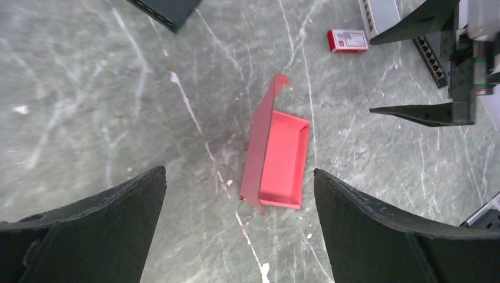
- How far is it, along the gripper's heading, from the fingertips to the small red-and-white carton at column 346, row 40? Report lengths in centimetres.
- 33.9cm
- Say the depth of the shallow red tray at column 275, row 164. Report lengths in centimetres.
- 37.3cm
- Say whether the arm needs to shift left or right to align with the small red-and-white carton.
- right
